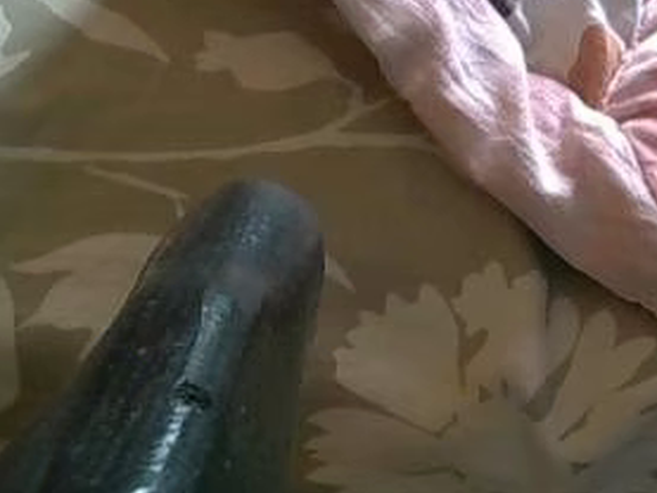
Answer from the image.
Find the distance between pixel (195,95) and the camera. Round it.
29 cm
How far is pixel (126,342) from me, looking through this camera? Round it.
7 cm
At what distance from the camera does pixel (117,202) appear? Round it.
29 cm
